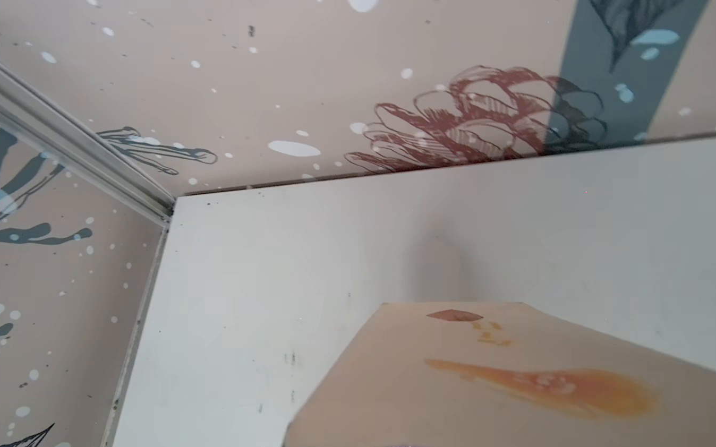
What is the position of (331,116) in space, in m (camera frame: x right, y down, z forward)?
(-0.033, -0.112, 0.409)

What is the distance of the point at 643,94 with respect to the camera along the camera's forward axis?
1.224 ft

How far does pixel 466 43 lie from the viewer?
13.08 inches

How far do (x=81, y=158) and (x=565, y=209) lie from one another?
1.881 ft

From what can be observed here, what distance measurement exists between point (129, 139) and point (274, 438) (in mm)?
395

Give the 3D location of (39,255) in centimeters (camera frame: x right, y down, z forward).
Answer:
(-39.7, 3.7, 39.2)

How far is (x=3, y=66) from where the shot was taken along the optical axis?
0.34 meters

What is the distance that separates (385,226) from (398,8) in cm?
21.1

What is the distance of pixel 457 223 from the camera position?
0.41 meters

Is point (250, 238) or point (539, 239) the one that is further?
point (250, 238)

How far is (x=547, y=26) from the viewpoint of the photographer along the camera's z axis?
31.9cm

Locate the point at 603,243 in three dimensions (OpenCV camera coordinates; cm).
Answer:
(22.4, 1.9, 37.2)

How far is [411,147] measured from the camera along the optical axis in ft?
1.46

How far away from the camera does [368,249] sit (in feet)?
1.40

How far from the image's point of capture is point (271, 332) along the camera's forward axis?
414 millimetres

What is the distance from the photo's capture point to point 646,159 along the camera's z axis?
0.39 meters

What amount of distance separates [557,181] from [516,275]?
0.344ft

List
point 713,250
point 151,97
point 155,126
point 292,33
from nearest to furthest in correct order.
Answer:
point 292,33, point 713,250, point 151,97, point 155,126

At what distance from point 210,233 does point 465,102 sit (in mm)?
361

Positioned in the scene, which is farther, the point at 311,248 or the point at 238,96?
the point at 311,248

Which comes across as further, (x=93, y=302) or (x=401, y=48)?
(x=93, y=302)

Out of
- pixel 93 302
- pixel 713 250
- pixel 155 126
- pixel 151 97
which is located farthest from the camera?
pixel 93 302

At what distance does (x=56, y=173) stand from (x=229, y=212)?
22.8 centimetres
